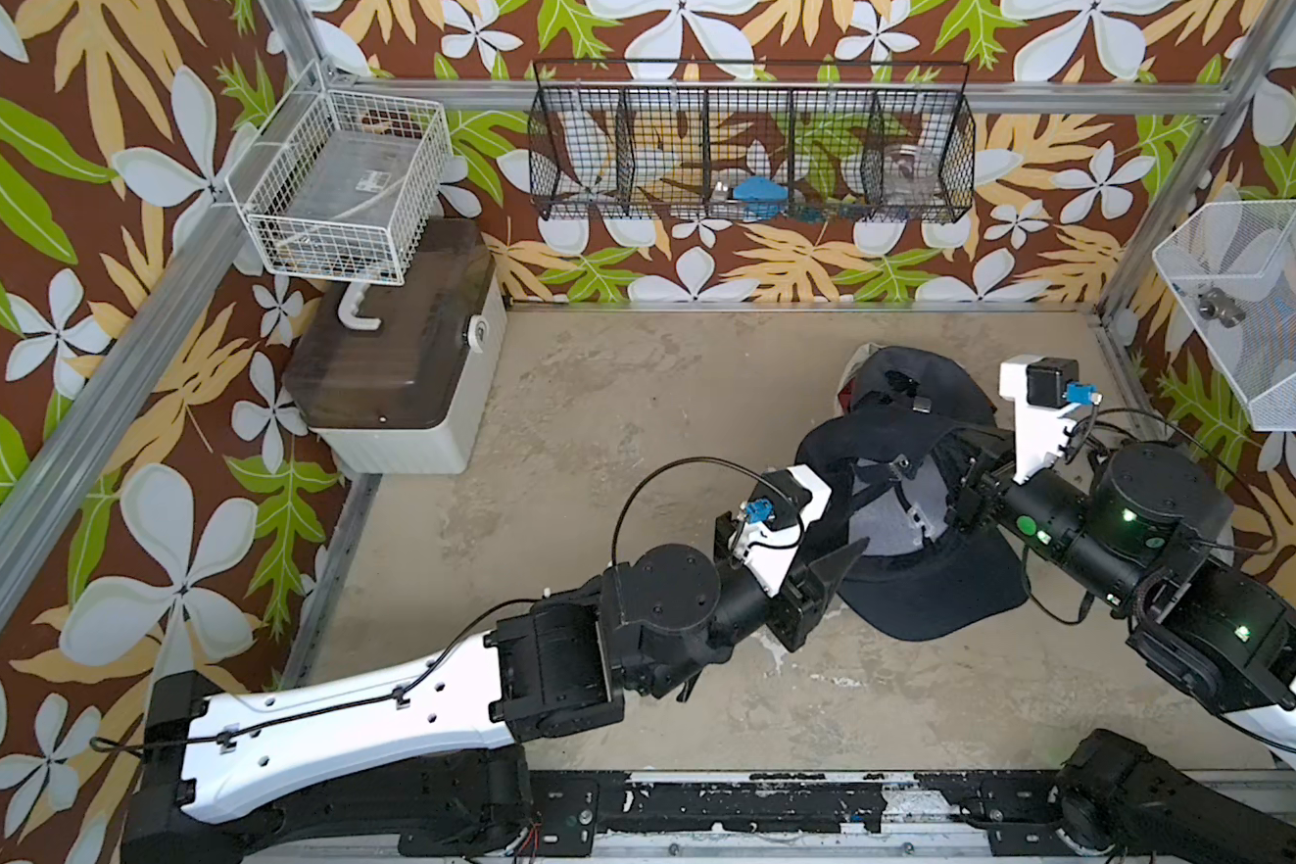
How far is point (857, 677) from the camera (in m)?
0.853
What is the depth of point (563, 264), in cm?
120.5
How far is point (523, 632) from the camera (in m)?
0.481
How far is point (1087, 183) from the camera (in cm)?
108.1
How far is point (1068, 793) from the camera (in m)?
0.677
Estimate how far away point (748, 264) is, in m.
1.210
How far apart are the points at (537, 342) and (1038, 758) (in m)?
0.910
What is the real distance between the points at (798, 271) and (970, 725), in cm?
72.1
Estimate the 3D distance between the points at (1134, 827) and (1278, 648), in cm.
29.9
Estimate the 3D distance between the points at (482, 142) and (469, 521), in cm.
53.3
